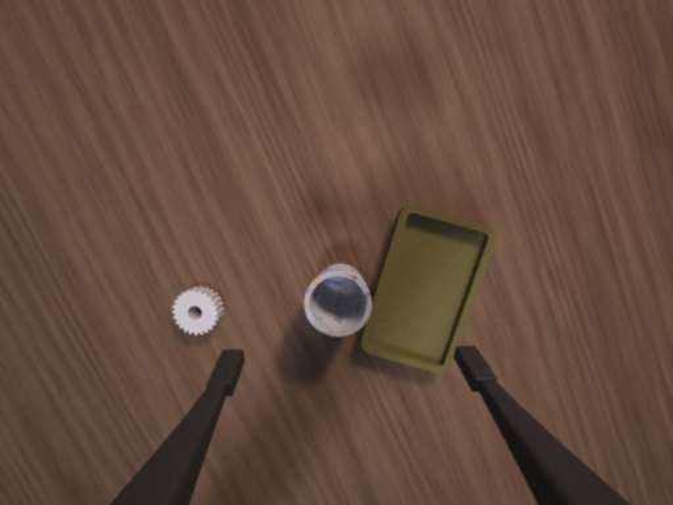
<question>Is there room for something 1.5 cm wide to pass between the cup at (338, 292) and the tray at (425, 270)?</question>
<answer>No</answer>
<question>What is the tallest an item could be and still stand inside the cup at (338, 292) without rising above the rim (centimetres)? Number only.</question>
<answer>5.2</answer>
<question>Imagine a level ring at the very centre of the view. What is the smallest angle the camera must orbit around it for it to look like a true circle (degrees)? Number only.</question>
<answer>8</answer>
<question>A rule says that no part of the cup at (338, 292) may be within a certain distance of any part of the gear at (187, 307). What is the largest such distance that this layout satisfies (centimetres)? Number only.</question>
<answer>9.3</answer>
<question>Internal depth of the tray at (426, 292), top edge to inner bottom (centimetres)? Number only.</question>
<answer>0.9</answer>
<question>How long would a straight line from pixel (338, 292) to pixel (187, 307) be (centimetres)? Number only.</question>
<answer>14.4</answer>
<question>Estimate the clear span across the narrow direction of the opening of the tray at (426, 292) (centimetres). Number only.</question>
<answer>7.3</answer>
